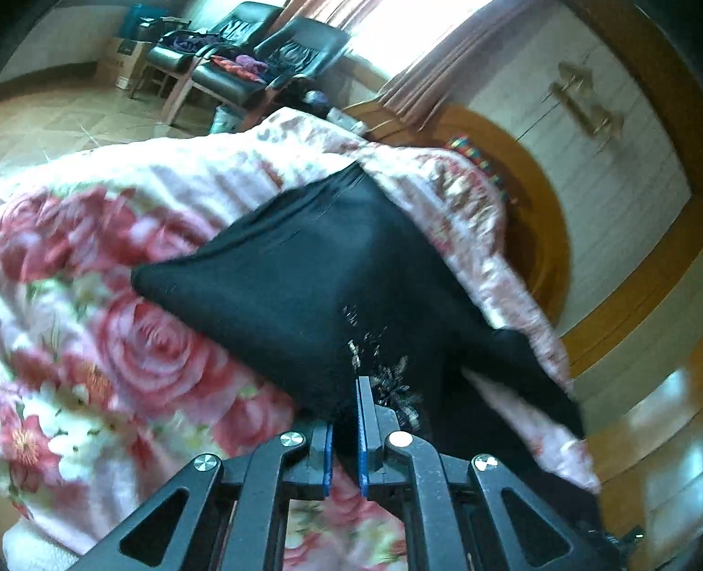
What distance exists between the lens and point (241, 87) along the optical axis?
1.126 m

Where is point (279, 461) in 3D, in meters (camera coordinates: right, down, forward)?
(-0.020, 0.048, 0.064)

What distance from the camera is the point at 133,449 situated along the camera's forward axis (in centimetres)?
8.5

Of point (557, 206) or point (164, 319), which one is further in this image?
point (557, 206)

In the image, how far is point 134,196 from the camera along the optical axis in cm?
13.7

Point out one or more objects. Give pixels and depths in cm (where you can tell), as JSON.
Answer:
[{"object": "black pants", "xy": [306, 265]}, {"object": "floral blanket", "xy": [125, 333], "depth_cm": 11.1}]

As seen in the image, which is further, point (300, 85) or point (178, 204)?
point (300, 85)

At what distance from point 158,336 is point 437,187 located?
1.245 meters

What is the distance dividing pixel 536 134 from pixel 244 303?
2079 mm

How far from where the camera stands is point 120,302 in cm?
11.6

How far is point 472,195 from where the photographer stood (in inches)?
50.81

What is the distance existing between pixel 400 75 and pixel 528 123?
89.5 centimetres

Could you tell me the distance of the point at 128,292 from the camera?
0.121 m

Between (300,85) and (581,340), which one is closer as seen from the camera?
(300,85)

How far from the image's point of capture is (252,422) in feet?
0.440

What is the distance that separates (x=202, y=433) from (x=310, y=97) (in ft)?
6.279

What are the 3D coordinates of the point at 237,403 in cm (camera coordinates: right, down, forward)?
(-6.3, 6.4, 13.5)

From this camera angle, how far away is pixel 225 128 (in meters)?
1.376
